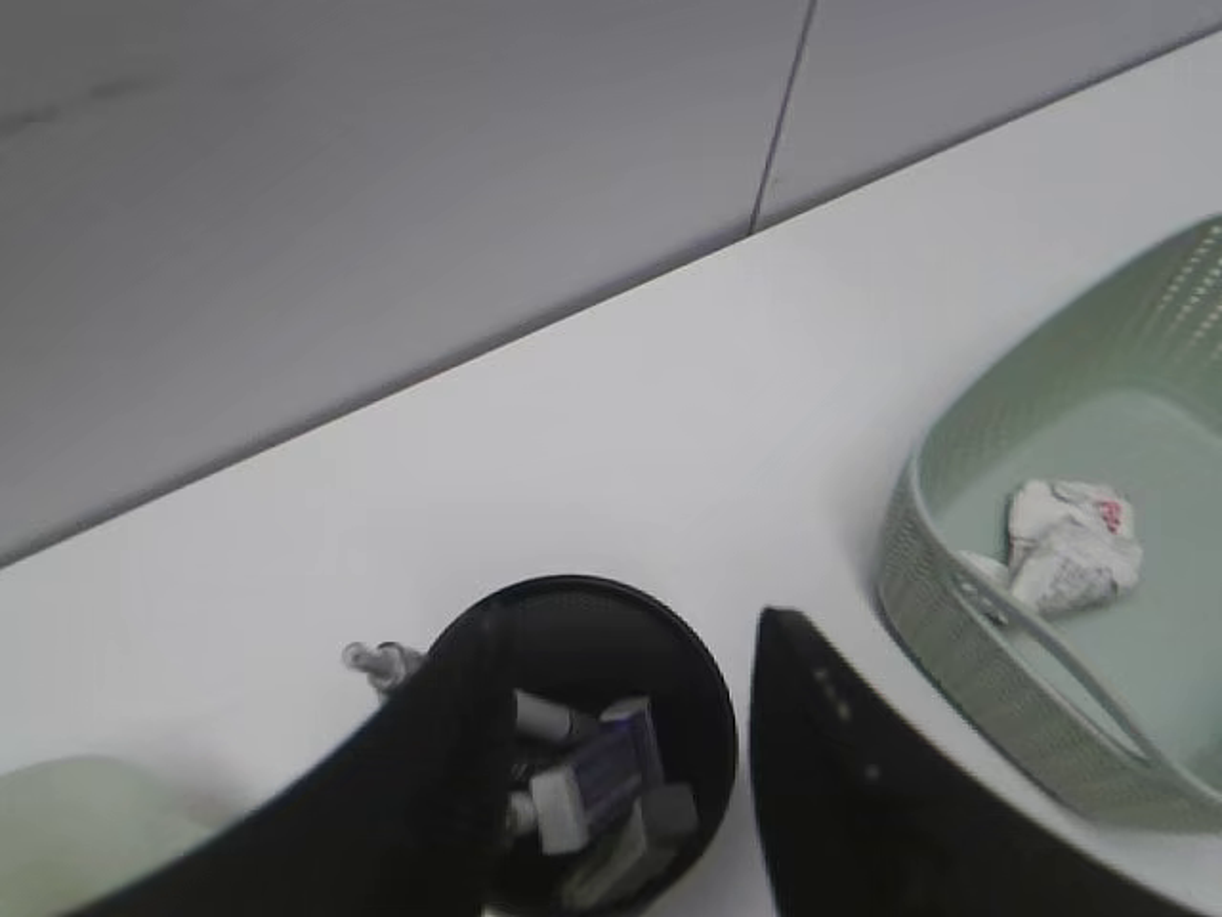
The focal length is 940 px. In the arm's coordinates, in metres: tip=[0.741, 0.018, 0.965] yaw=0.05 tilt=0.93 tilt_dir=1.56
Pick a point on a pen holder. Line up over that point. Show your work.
Pen holder: at (573, 736)
Going straight down, the gripper lands at: (585, 823)
Gap right in the image ~ -0.003 m
Gap up in the image ~ 0.021 m
Image right, in the arm's axes = (cos(yaw), sin(yaw)) = (cos(0.05), sin(0.05)) = (0.999, 0.050)
Image up, in the arm's axes = (-sin(yaw), cos(yaw)) = (-0.050, 0.999)
Move = gap right * image right + gap up * image up = -0.003 * (0.999, 0.050) + 0.021 * (-0.050, 0.999) = (-0.004, 0.021) m
Goal = tip + move = (0.741, 0.018) + (-0.004, 0.021) = (0.737, 0.039) m
Length of the move = sqrt((-0.004)**2 + 0.021**2) = 0.021 m
Lined up before moving (within 0.02 m)? 0.021 >= 0.02, so no
